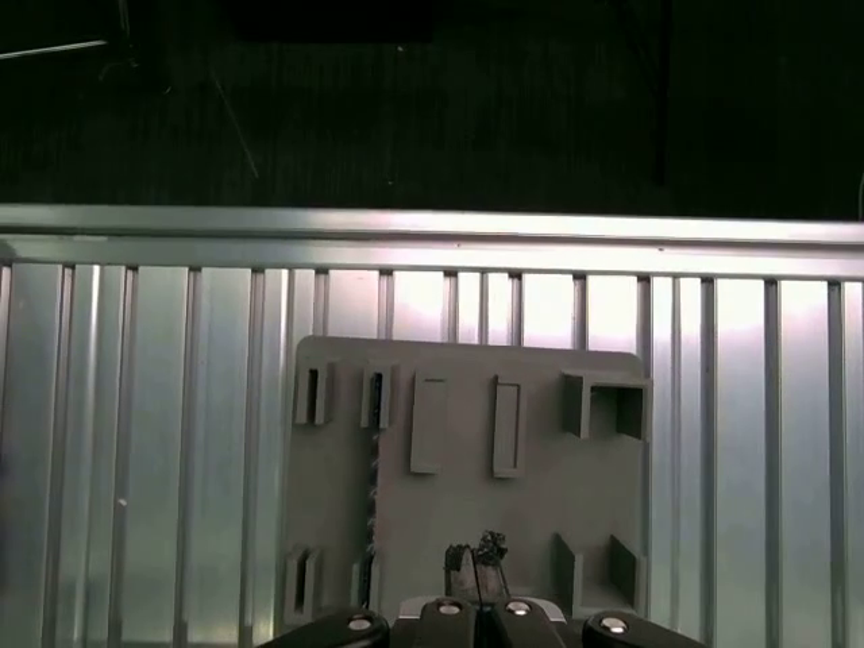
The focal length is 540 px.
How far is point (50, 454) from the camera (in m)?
0.32
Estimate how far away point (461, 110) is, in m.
1.13
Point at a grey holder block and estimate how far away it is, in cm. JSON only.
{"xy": [628, 412], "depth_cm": 30.4}
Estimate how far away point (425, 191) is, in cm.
111.2
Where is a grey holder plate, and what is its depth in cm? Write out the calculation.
Pixel: (515, 442)
Edges: (287, 481), (643, 492)
Size in the image = sqrt((643 - 287)^2 + (492 - 481)^2) = 356 px
Real size ≈ 21.3 cm
Distance from the camera = focal length * real size / size in the image = 540 * 21.3 / 356 = 32.3 cm
